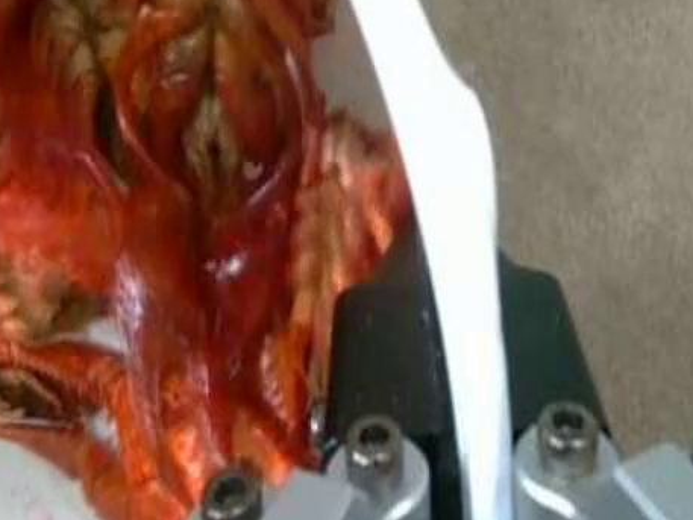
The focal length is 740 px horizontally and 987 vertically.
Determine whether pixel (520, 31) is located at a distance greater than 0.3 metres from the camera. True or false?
True.
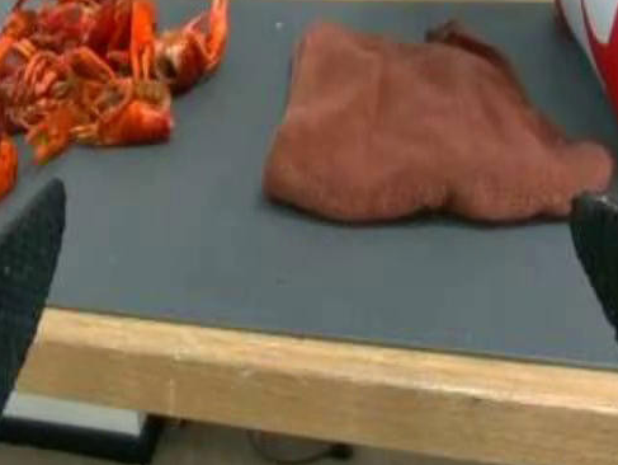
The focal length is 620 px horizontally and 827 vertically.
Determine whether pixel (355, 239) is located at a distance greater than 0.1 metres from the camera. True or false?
True.
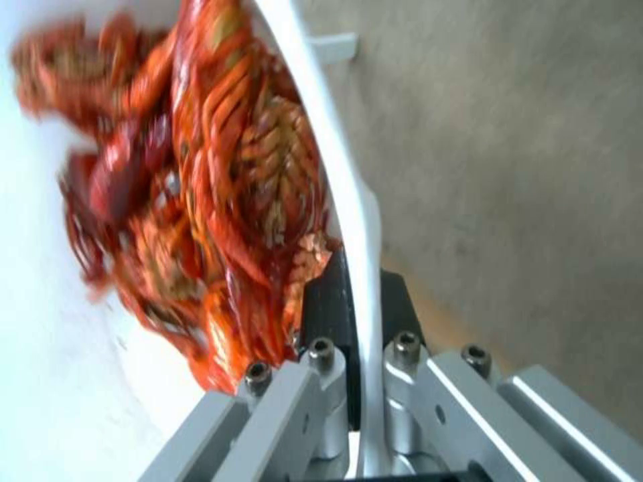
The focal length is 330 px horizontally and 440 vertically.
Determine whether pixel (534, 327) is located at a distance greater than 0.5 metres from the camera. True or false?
True.
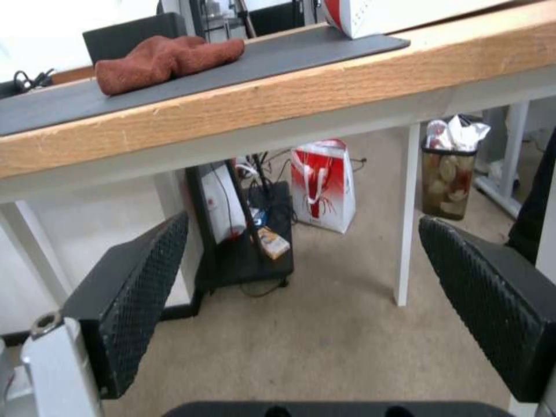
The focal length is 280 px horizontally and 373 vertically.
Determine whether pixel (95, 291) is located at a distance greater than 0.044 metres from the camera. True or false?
True.
